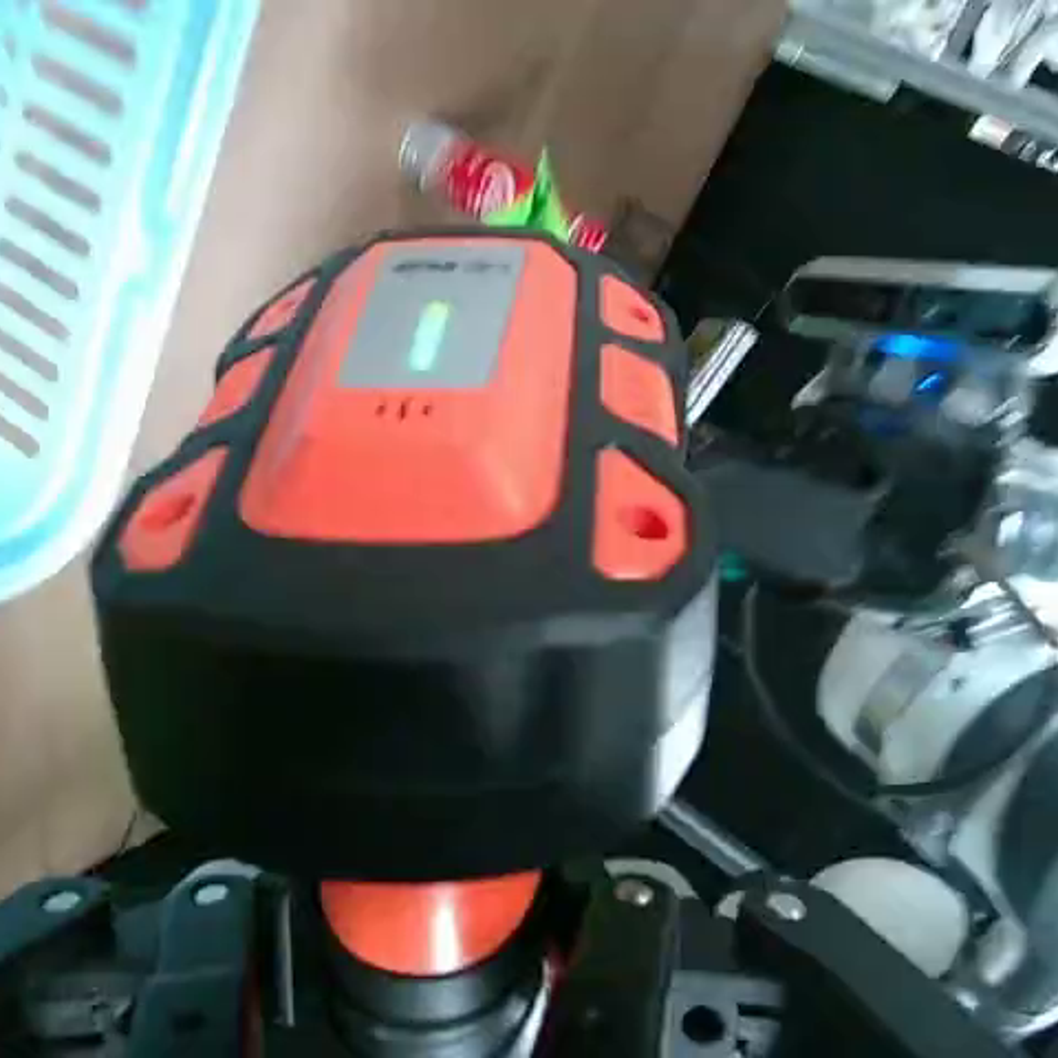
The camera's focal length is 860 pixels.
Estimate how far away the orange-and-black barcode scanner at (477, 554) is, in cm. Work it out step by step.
True size: about 5.7 cm
Endpoints: (92, 572), (713, 543)
Size in the image = sqrt((713 - 92)^2 + (572 - 543)^2) = 622 px
Depth = focal length * true size / size in the image = 860 * 5.7 / 622 = 7.9 cm
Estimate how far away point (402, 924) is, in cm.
9.9
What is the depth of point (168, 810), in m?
0.08
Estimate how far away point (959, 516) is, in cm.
29.3
